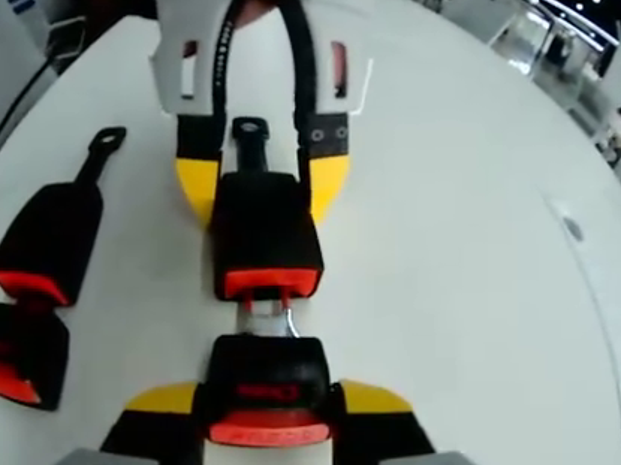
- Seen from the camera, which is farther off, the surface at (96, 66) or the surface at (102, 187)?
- The surface at (96, 66)
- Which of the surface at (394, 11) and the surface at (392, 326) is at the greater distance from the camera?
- The surface at (394, 11)
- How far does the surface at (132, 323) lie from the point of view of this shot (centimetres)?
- 13.2 cm
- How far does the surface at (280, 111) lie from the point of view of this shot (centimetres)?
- 26.8 cm
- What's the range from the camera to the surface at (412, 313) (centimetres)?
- 17.2 cm
